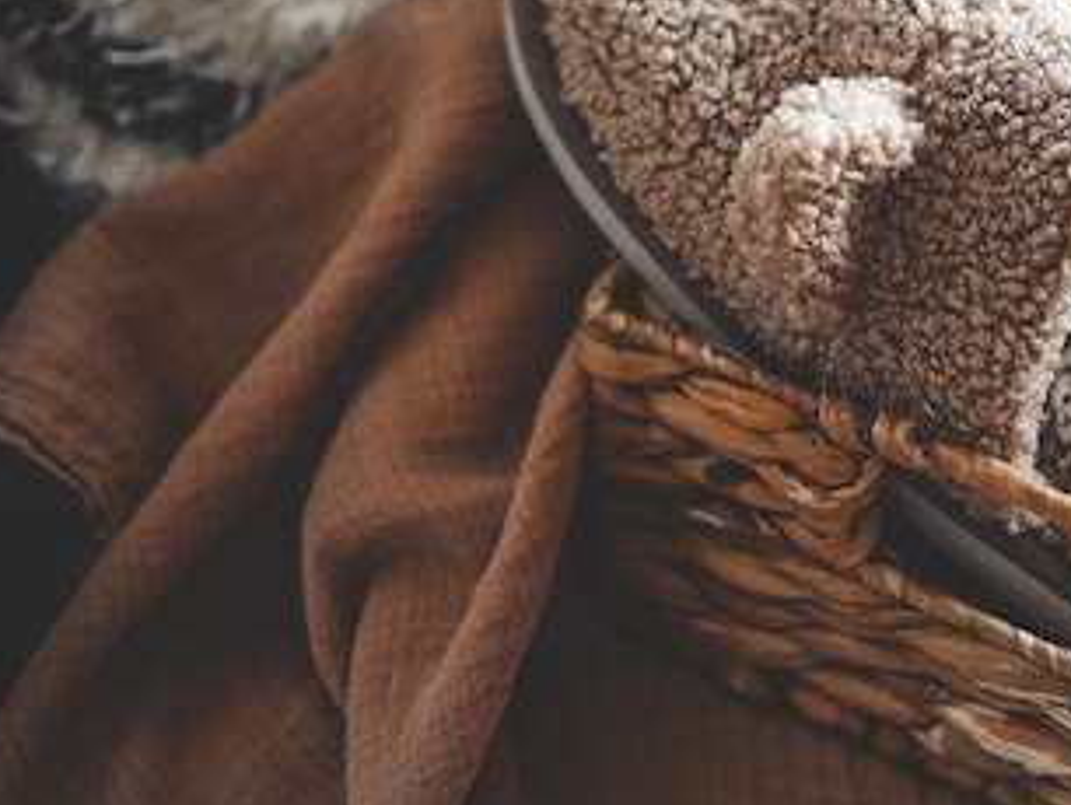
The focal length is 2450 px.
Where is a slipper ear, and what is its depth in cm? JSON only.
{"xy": [817, 194], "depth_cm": 44.3}
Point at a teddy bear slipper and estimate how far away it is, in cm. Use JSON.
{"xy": [922, 173], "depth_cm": 46.6}
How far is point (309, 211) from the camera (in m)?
0.574
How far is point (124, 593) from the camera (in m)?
0.526
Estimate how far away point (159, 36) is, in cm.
57.6
